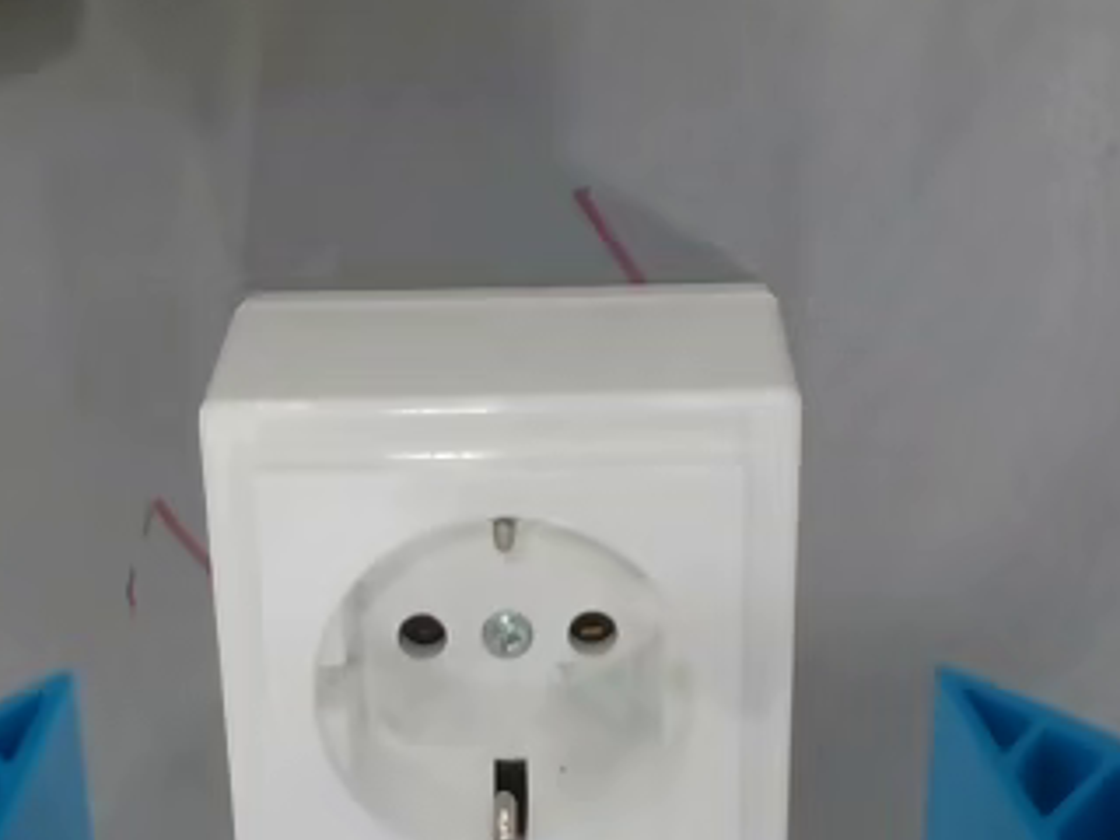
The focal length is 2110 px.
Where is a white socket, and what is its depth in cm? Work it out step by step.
Location: (505, 512)
Endpoints: (217, 610), (791, 602)
Size in pixels = sqrt((791 - 217)^2 + (610 - 602)^2) = 574 px
Real size ≈ 5.9 cm
Depth = focal length * real size / size in pixels = 2110 * 5.9 / 574 = 21.7 cm
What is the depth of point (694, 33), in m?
0.240
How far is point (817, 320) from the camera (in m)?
0.254
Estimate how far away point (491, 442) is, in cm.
21.0
